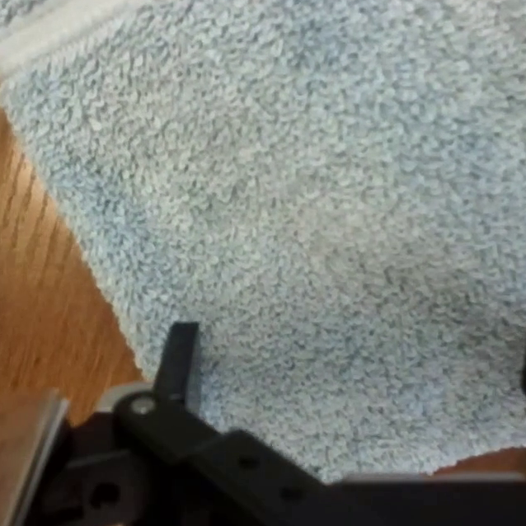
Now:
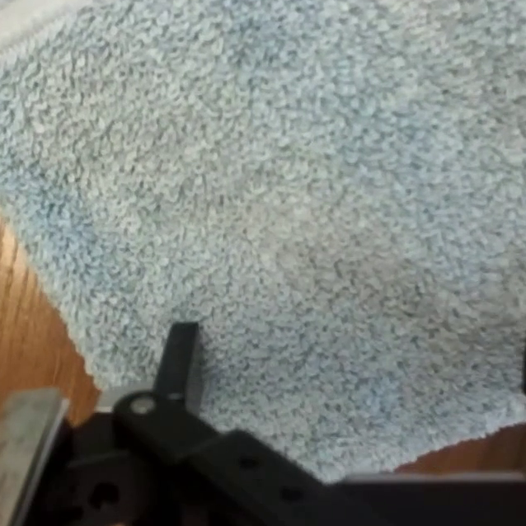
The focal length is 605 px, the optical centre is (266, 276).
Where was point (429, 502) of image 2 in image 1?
on the gripper
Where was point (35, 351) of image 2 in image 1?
[78, 344]
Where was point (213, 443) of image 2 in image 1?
on the gripper
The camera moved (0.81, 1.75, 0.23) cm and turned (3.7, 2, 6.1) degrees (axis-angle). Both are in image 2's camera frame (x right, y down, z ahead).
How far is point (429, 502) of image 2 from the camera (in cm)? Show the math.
In image 1: it moves with the camera, so can't triangulate
Depth ≈ 9.0 cm
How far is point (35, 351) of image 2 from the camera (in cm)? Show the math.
In image 1: (78, 344)
Lens distortion: small
Corrected for the turn = (78, 344) rotated by (-3.7, -2, -6.1) degrees = (63, 406)
Disparity in y = 406 - 351 = 55 px
Pixels from centre = 406 - 276 = 130 px
Depth = (focal length * move down - pixels from centre * move ahead) / disparity = (605 * 1.75 - 130 * 0.23) / 55 = (1058.75 - 29.9) / 55 = 1028.85 / 55 = 18.7 cm
